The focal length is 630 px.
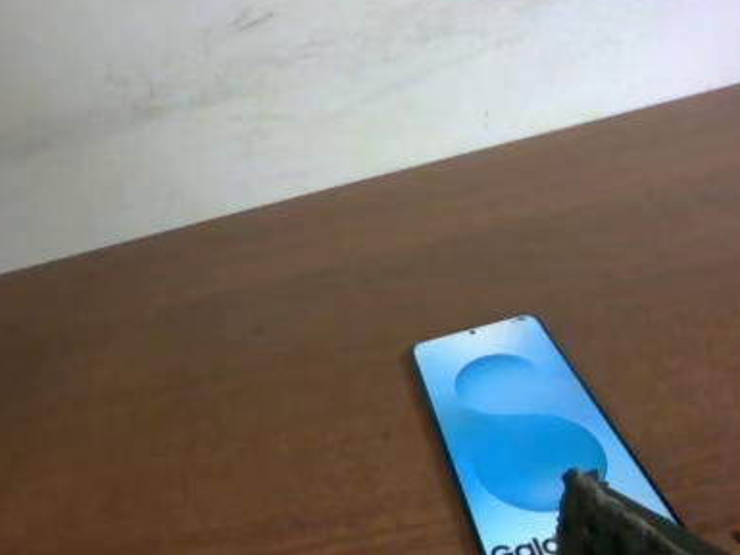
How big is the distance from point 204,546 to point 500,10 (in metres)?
0.488

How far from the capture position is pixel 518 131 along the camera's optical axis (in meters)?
0.621

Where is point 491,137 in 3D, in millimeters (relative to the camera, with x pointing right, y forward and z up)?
(112, 621, 134)

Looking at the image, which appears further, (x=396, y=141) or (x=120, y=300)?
(x=396, y=141)

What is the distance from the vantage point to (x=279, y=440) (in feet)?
1.135

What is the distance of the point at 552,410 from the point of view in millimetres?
319

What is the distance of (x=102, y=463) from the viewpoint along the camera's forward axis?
1.167 ft

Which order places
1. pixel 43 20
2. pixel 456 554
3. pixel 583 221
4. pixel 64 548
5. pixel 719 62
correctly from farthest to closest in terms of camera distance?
1. pixel 719 62
2. pixel 43 20
3. pixel 583 221
4. pixel 64 548
5. pixel 456 554

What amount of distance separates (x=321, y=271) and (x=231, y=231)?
0.484ft

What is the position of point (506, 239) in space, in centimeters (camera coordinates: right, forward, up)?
(9.7, 47.6, 2.8)

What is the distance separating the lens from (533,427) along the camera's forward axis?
31.2cm

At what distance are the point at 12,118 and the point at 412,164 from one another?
392 millimetres

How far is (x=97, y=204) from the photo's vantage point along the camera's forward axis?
2.010 feet

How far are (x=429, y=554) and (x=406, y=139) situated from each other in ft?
1.392

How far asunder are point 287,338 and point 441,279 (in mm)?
115

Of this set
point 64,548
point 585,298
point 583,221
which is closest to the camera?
point 64,548

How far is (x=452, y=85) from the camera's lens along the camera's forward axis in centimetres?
59.2

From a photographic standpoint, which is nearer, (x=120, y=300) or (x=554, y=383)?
(x=554, y=383)

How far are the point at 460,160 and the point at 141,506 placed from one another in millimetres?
430

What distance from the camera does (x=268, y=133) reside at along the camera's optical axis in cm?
59.5

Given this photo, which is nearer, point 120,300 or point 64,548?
point 64,548

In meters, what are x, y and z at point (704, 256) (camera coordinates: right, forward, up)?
(0.200, 0.412, 0.012)

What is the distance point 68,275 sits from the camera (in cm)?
59.8
